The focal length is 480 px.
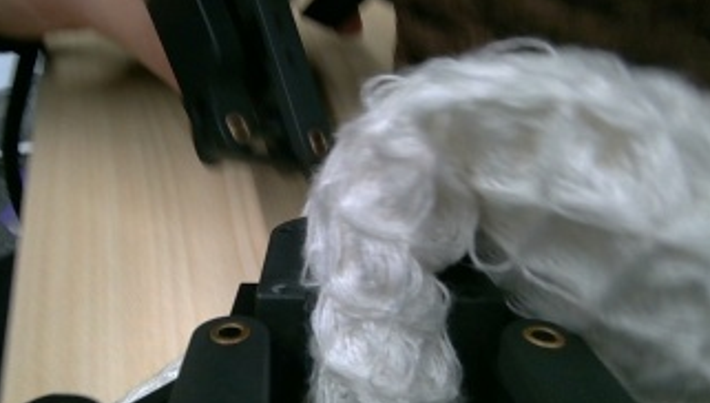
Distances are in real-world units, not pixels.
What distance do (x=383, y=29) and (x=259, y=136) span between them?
133mm

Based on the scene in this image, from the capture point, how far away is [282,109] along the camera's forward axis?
12.3 centimetres

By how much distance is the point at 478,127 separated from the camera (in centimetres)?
7.5

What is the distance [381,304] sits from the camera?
2.78 inches

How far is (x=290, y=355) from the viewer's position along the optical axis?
7.7cm

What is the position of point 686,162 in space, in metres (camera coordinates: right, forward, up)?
(0.048, 0.075, 0.006)

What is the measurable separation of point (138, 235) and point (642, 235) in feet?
0.486

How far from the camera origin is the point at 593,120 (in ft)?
0.243

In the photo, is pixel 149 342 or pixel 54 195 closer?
pixel 149 342

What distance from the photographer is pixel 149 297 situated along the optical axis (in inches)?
5.82

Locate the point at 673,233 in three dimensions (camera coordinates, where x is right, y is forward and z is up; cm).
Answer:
(4.5, 7.3, -0.5)

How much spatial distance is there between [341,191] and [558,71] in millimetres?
37

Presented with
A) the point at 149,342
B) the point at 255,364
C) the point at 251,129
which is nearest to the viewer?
the point at 255,364

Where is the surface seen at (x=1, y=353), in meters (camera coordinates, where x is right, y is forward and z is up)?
(-0.162, 0.202, -0.070)

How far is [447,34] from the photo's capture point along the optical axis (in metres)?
0.109

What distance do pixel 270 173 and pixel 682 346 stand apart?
0.440 ft

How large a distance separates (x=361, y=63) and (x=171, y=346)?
143mm

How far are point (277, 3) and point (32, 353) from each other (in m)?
0.126

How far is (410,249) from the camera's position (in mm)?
73

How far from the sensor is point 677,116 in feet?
0.247

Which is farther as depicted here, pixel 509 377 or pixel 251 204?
pixel 251 204

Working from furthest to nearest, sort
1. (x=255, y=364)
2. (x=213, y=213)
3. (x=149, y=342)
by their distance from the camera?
1. (x=213, y=213)
2. (x=149, y=342)
3. (x=255, y=364)

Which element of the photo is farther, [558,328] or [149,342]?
[149,342]
